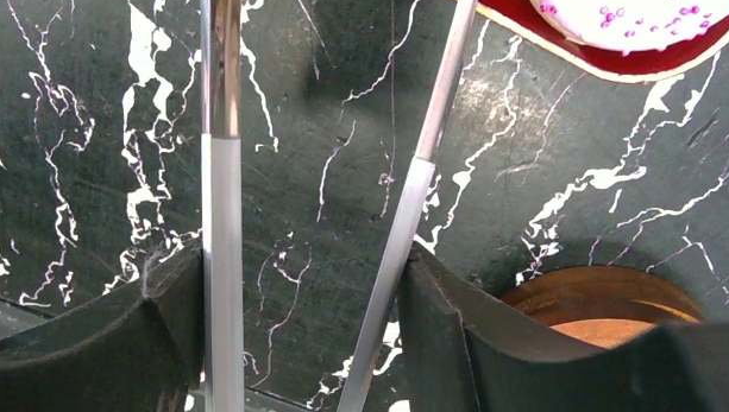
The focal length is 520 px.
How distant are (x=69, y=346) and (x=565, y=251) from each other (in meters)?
0.211

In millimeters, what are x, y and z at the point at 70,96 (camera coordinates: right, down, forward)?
(-129, -48, 216)

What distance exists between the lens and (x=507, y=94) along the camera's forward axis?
200mm

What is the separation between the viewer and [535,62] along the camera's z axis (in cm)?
19.3

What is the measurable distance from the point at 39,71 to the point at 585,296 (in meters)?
0.251

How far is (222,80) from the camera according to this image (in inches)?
4.78

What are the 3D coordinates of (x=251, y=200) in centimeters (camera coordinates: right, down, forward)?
(-5.2, -0.3, 23.6)

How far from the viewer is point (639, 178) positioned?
21.4cm

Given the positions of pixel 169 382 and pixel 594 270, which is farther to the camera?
pixel 594 270

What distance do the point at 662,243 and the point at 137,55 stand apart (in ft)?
0.773

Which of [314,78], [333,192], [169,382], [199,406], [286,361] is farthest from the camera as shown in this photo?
[199,406]

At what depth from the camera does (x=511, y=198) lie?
0.735 ft

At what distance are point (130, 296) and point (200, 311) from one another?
0.030m

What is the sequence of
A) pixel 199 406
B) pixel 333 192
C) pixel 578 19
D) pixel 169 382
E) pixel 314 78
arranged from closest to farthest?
1. pixel 169 382
2. pixel 578 19
3. pixel 314 78
4. pixel 333 192
5. pixel 199 406

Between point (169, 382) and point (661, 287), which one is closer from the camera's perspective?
point (169, 382)

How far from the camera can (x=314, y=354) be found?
28.6cm

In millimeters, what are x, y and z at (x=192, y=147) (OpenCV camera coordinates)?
(-77, -26, 224)

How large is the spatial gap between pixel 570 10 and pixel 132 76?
16.7 cm

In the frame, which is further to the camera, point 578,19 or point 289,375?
point 289,375

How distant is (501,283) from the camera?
248mm

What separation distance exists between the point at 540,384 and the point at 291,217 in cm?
19.5

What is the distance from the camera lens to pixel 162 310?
0.314 ft

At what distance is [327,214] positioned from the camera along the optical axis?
0.237 m
